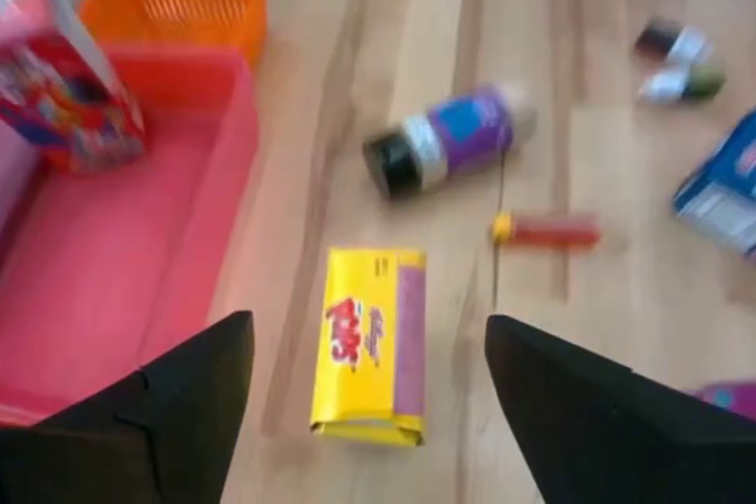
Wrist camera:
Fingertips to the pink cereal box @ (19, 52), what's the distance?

29.2 centimeters

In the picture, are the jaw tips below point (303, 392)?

No

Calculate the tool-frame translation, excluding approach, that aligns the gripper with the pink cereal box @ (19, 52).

Left by 19.7 centimeters and up by 7.4 centimeters

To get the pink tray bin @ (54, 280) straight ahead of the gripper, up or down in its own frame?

Down

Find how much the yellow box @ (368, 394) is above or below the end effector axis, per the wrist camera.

Down by 4.6 centimeters

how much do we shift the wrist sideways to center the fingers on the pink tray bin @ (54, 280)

Left by 21.5 centimeters

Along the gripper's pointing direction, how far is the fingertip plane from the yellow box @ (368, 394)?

3.8 centimeters

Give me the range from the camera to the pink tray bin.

34.1 centimeters

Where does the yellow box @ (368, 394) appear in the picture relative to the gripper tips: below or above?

Below

